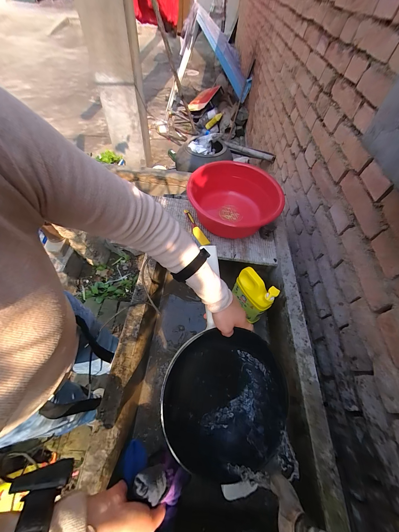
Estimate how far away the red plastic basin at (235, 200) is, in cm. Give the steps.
Opposite edges: (188, 198), (284, 198)
Real span ≈ 37.2 cm
Span in pixels = 284 - 188 = 96 px
Focal length ≈ 210 px
Depth = focal length × real span / span in pixels = 210 × 37.2 / 96 = 81.4 cm
